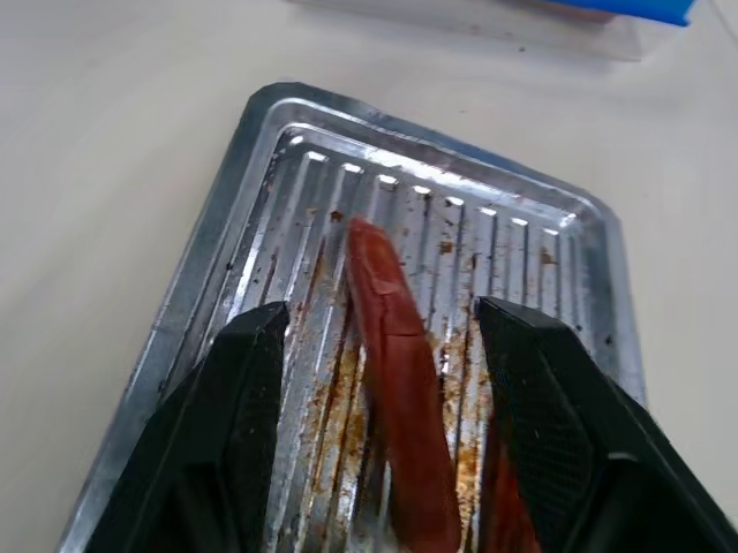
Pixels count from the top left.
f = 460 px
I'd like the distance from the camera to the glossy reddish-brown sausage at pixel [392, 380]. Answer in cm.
It's roughly 12.0 centimetres from the lens.

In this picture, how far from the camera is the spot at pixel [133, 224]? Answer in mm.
That's 137 millimetres.

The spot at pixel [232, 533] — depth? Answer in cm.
Its depth is about 6.3 centimetres.

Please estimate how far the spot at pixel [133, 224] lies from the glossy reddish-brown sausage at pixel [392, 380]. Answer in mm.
Somewhere around 90 millimetres.

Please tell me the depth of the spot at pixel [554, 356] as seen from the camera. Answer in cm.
I'd estimate 7.1 centimetres.

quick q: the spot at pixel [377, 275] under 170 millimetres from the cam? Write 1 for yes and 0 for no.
1

